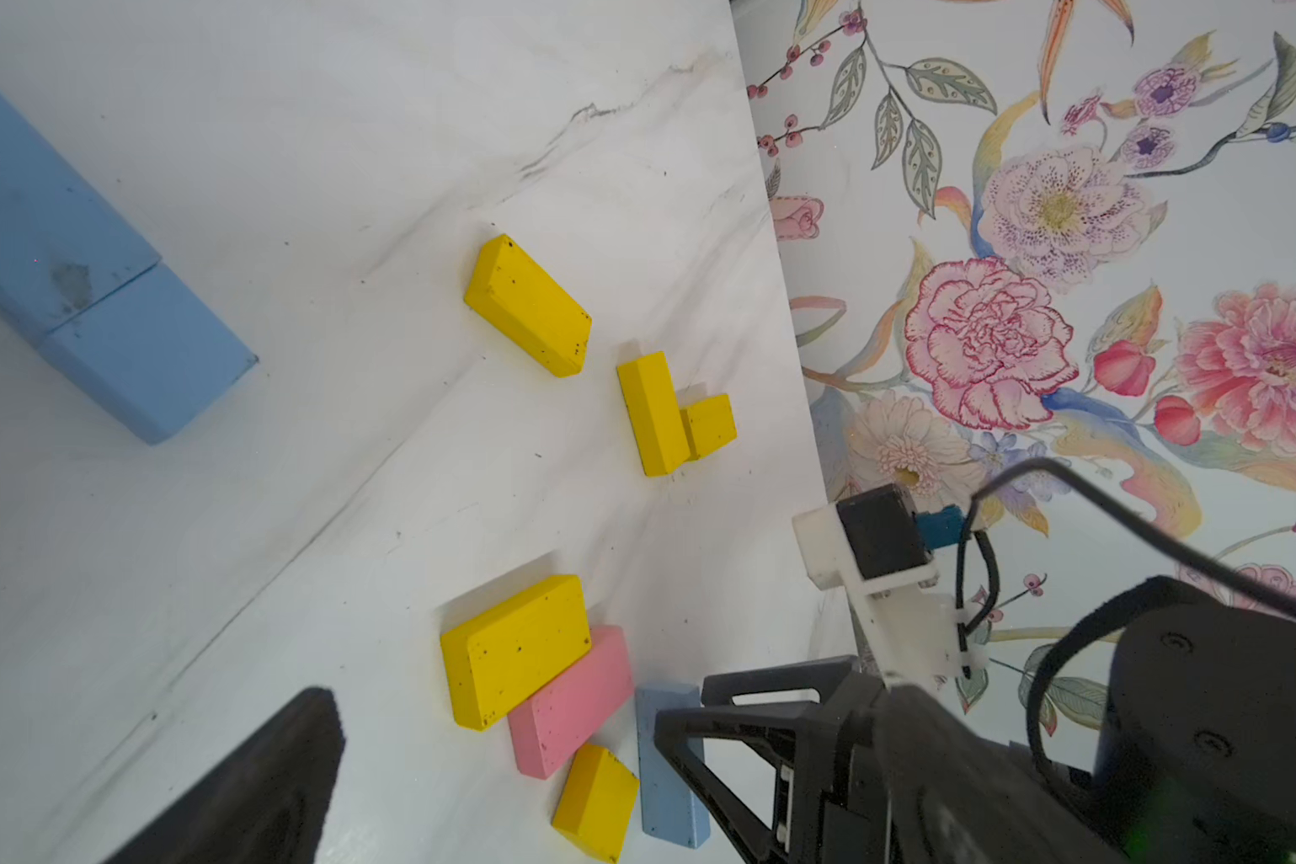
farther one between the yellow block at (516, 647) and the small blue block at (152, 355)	yellow block
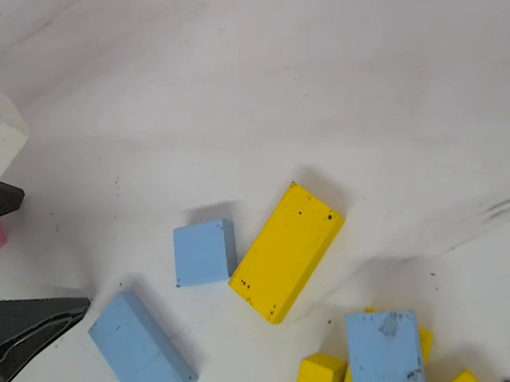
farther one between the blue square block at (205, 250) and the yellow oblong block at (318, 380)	blue square block
